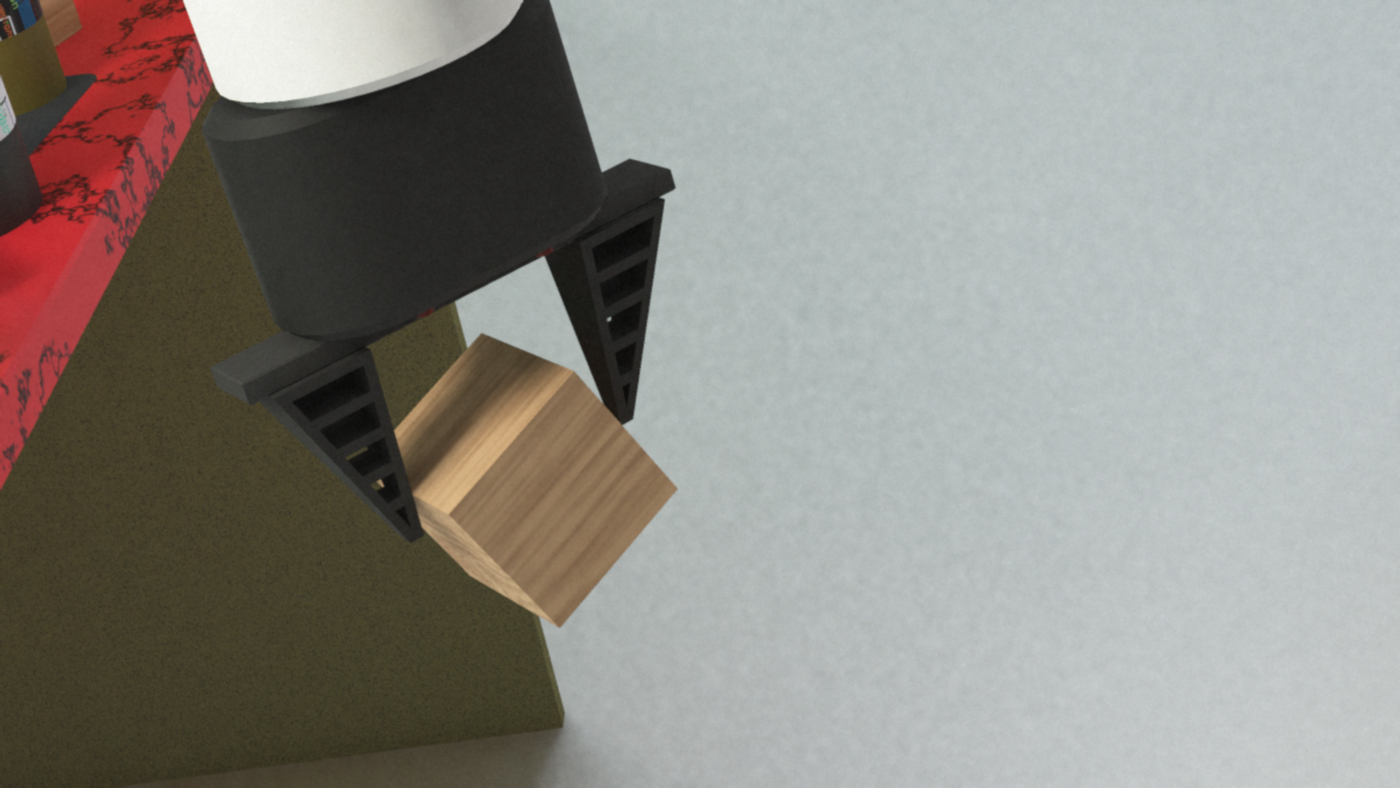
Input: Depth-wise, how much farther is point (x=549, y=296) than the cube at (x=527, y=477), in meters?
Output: 2.06
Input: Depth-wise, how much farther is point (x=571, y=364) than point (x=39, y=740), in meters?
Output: 0.52
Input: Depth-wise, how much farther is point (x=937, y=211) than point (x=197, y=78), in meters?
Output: 1.38
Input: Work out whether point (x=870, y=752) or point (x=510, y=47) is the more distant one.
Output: point (x=870, y=752)
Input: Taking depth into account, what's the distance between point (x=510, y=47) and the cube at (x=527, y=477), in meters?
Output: 0.10
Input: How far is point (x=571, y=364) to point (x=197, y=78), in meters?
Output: 1.24
